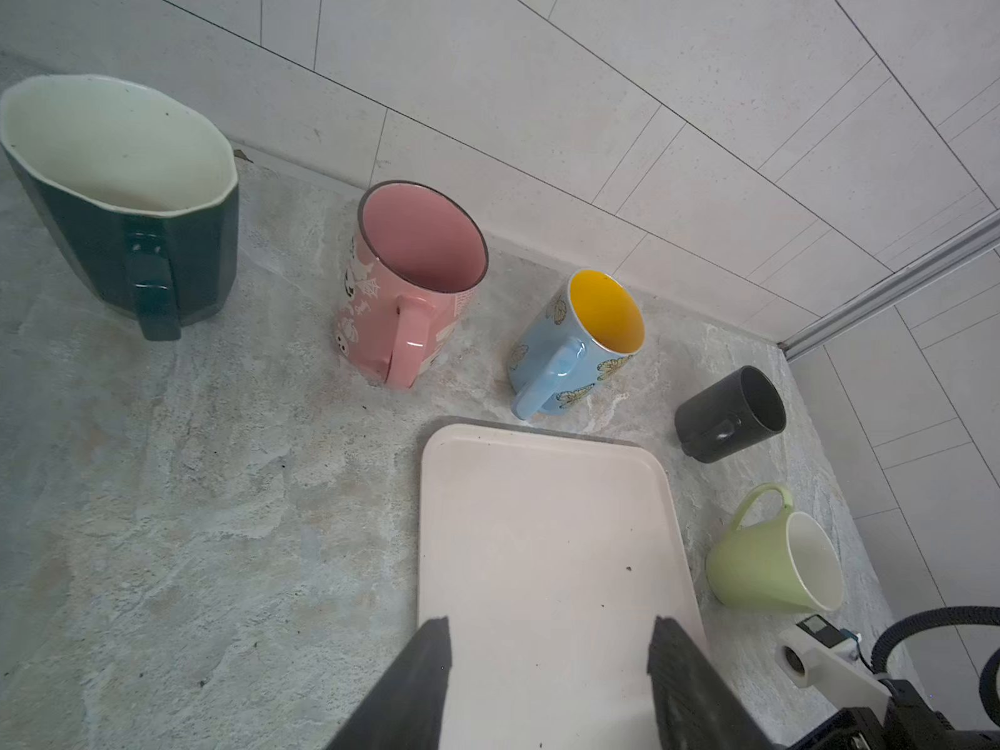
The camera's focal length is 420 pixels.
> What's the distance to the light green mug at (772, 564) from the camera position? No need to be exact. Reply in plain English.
Seen from the camera, the light green mug at (772, 564) lies at a depth of 38 centimeters.
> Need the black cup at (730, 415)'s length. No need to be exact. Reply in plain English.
The longest visible dimension of the black cup at (730, 415) is 13 centimeters.
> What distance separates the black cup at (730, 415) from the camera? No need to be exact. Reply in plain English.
The z-distance from the camera to the black cup at (730, 415) is 46 centimeters.
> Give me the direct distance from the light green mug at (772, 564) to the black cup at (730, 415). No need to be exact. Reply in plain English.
The direct distance between the light green mug at (772, 564) and the black cup at (730, 415) works out to 15 centimeters.
